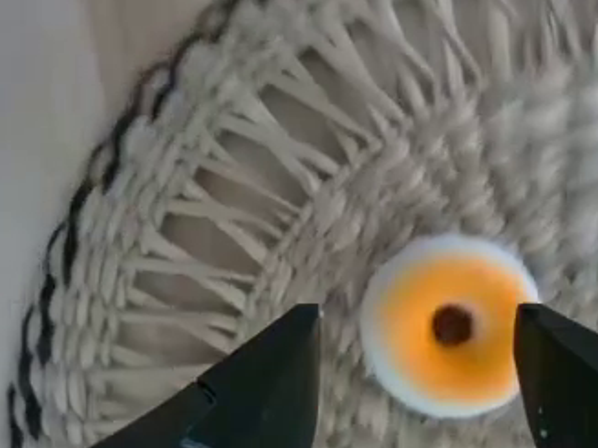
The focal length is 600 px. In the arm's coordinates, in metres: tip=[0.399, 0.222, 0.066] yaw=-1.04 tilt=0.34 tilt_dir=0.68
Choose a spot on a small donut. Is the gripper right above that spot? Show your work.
Small donut: pixel (447, 291)
Where the gripper would land: (424, 300)
Gap right in the picture ≈ 0.006 m
Gap up in the picture ≈ 0.002 m
Picture right, in the arm's axes = (cos(yaw), sin(yaw)) = (cos(-1.04), sin(-1.04)) = (0.506, -0.862)
Picture up, in the arm's axes = (-sin(yaw), cos(yaw)) = (0.862, 0.506)
Move = gap right × picture right + gap up × picture up = 0.006 × (0.506, -0.862) + 0.002 × (0.862, 0.506) = (0.005, -0.004) m
Goal = tip + move = (0.399, 0.222) + (0.005, -0.004) = (0.404, 0.218) m
Length of the move = √(0.005² + (-0.004)²) = 0.006 m
Lined up (within 0.02 m)? 0.006 < 0.02, so yes
